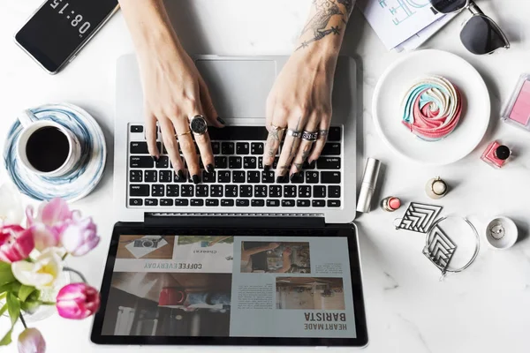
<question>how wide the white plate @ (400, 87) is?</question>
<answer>Probably around 15.5 cm.</answer>
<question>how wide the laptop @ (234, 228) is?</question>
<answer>Probably around 30.0 cm.</answer>
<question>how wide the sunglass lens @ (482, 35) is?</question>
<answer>Probably around 6.3 cm.</answer>
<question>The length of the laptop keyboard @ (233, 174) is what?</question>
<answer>Somewhere around 27.7 cm.</answer>
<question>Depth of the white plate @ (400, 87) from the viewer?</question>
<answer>Roughly 89.8 cm from the viewpoint.</answer>
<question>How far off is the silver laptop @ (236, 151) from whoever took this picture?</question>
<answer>About 88.3 cm.</answer>
